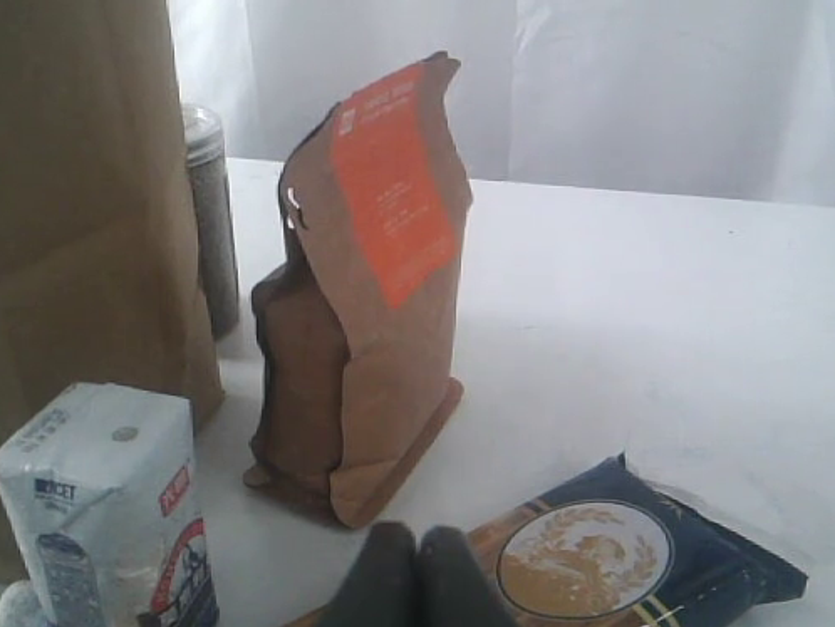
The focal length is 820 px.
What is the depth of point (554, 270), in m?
0.596
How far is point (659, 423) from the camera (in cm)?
43.6
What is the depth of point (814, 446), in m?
0.418
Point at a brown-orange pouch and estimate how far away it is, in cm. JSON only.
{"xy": [363, 285], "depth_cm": 31.9}
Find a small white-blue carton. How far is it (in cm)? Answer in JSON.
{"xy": [109, 537], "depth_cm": 24.6}
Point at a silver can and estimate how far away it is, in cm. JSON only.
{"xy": [212, 218], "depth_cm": 46.9}
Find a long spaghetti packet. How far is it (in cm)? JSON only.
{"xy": [622, 577], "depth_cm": 31.0}
